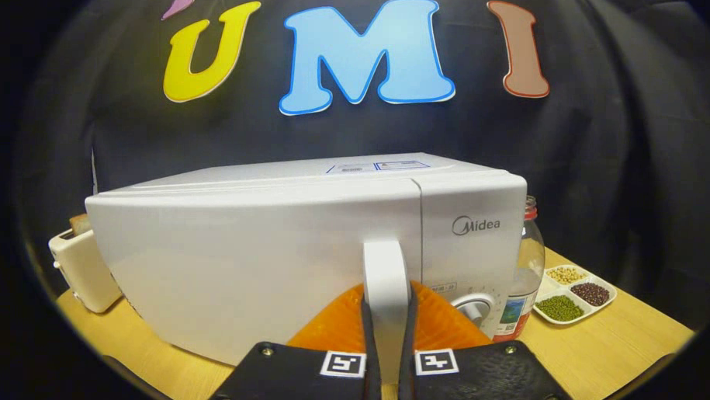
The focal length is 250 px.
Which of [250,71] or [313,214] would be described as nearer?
[313,214]

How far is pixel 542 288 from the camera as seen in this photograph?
28.9 centimetres

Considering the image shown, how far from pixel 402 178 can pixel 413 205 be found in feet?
0.083

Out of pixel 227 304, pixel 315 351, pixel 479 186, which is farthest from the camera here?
pixel 227 304

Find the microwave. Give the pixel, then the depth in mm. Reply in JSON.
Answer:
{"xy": [258, 260], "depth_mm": 135}

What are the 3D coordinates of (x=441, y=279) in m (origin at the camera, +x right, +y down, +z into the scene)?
(0.050, 0.055, 0.139)

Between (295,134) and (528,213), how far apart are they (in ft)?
1.400

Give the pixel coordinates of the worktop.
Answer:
[607, 353]

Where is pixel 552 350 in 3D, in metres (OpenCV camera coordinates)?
(0.216, 0.212, 0.175)

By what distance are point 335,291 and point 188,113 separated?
59.3cm

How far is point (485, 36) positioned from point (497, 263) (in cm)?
53.3

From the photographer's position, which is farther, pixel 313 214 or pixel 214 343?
pixel 214 343

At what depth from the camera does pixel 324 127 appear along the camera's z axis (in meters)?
0.460

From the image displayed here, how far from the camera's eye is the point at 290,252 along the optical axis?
0.437ft

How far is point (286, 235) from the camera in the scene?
0.131 m

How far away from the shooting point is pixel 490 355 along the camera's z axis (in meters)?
0.059

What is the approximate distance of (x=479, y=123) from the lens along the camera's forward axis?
0.430 meters

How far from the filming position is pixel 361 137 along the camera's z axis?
0.455 metres

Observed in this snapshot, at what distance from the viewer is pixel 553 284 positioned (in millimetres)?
286
